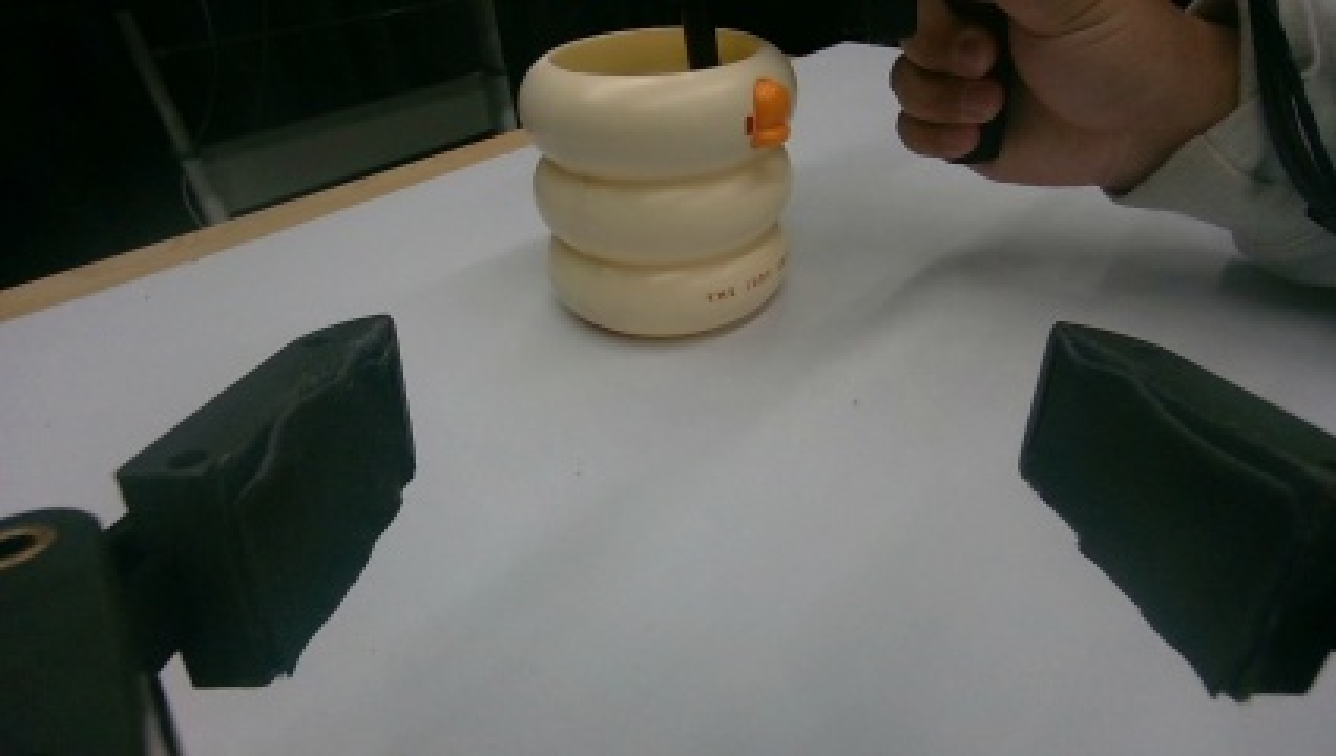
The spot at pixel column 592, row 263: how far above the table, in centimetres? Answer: 3.4
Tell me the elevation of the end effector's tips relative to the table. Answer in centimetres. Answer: 8.6
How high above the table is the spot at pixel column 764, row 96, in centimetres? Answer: 9.2
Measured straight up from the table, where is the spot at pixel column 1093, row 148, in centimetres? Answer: 6.3
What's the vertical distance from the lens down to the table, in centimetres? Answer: 15.5
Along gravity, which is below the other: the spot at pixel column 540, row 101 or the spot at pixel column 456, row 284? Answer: spot at pixel column 456, row 284
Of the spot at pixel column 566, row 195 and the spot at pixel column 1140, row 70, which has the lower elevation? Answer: spot at pixel column 566, row 195
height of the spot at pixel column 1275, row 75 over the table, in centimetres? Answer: 9.0
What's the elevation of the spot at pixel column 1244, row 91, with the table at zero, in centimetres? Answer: 8.4
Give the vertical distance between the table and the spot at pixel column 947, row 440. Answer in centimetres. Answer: 0.0
